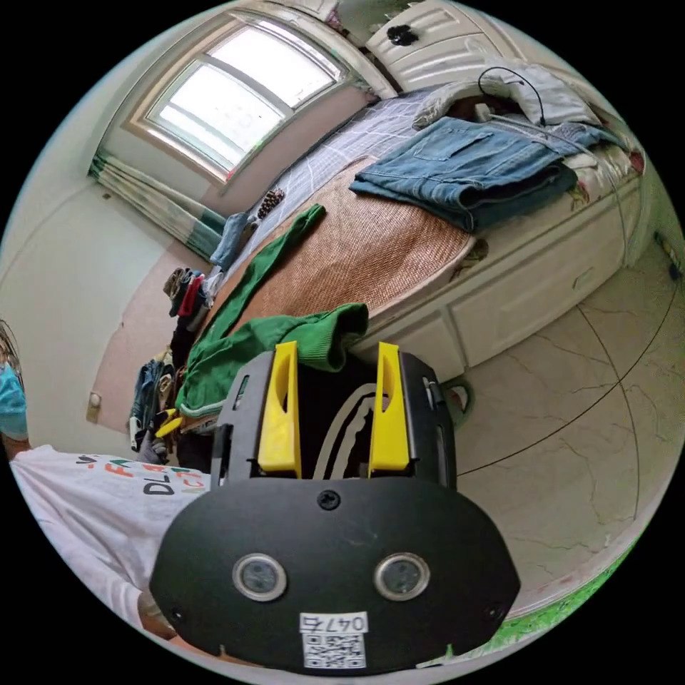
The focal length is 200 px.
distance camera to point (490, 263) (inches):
8.4
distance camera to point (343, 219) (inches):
16.8
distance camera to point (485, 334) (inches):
16.8
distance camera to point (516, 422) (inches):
18.7
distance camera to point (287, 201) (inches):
36.9
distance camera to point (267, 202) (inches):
41.1
